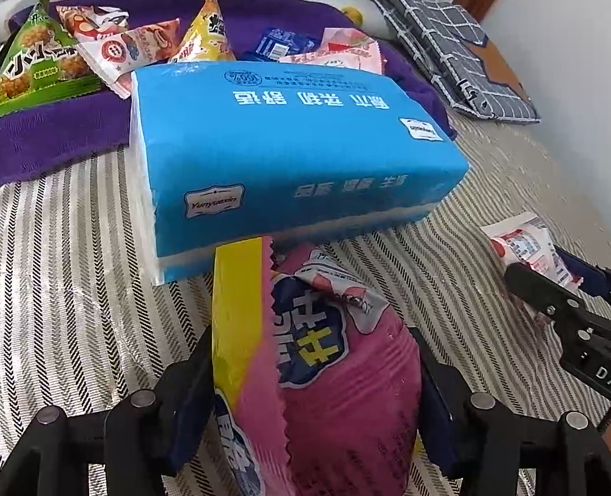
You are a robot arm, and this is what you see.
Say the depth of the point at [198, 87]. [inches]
I'd say 4.7 inches.
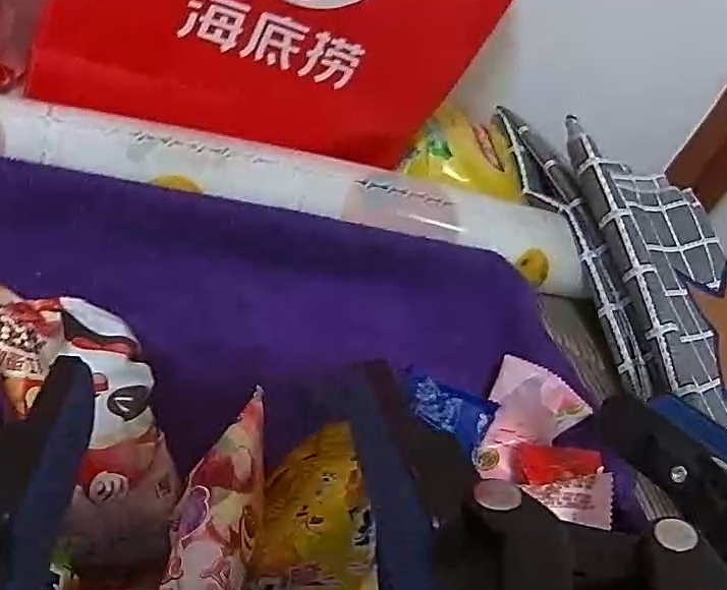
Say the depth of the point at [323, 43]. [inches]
I'd say 11.6 inches.
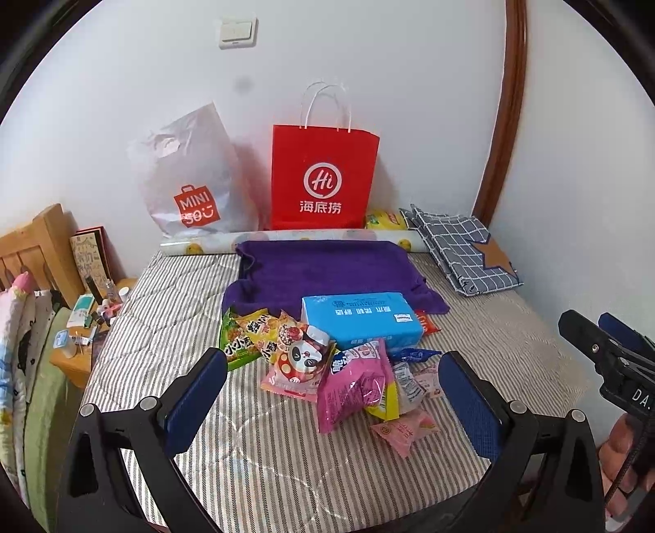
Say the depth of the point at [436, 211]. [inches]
I'd say 29.8 inches.
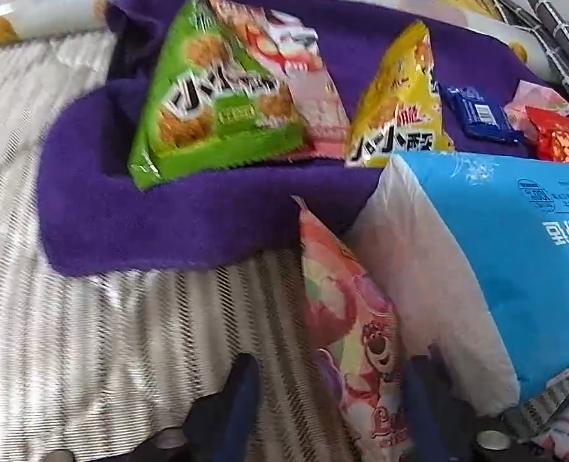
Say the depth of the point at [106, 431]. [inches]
I'd say 4.1 inches.
